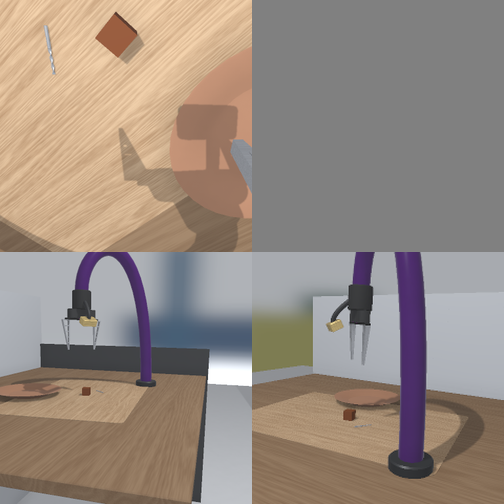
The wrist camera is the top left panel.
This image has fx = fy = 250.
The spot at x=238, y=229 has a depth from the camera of 38.2 cm.
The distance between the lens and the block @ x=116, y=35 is 21.9 cm.
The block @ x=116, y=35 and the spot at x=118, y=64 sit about 4.4 cm from each other.
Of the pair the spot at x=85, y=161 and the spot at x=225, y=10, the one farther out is the spot at x=85, y=161.
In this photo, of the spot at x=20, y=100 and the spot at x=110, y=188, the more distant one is the spot at x=110, y=188.
